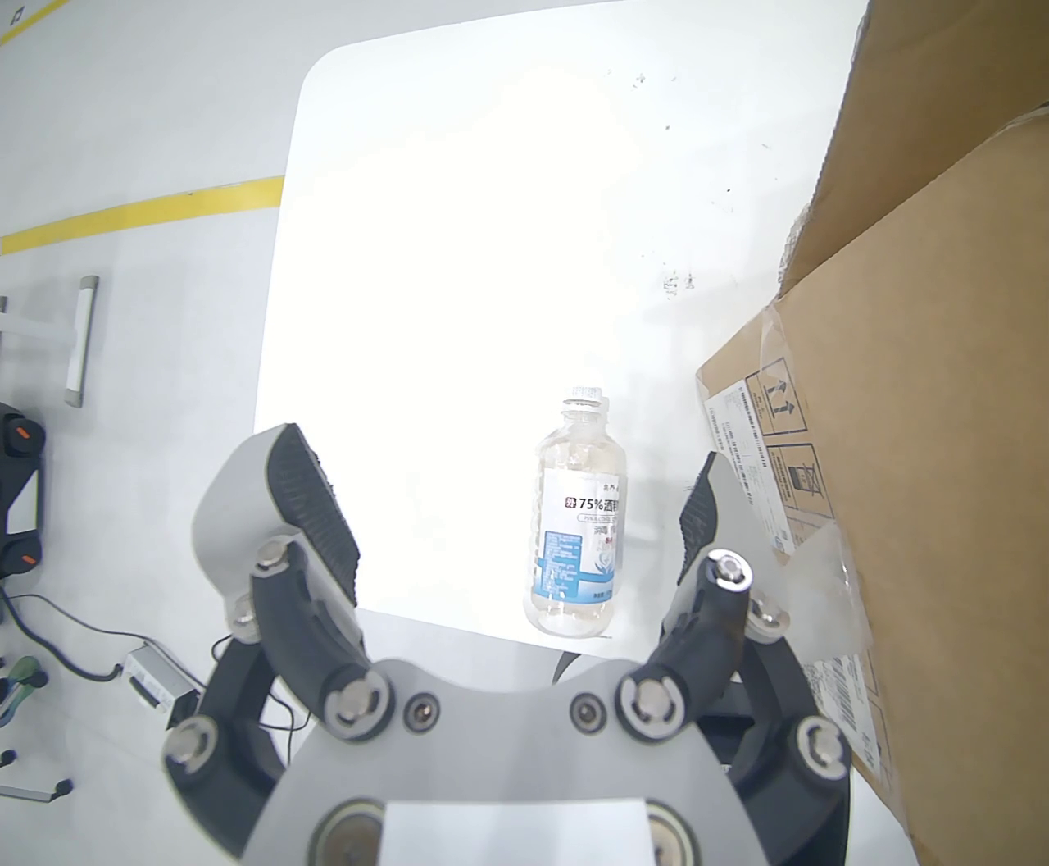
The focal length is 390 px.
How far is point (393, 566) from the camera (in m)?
0.36
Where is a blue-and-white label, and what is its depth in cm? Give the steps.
Location: (580, 503)
Edge pixels: (571, 602), (583, 472)
Size in the image = √((583 - 571)² + (602 - 472)²) = 131 px
True size ≈ 8.8 cm
Depth = focal length · true size / size in the image = 390 · 8.8 / 131 = 26.2 cm
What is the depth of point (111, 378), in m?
1.26
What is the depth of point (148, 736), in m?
1.15
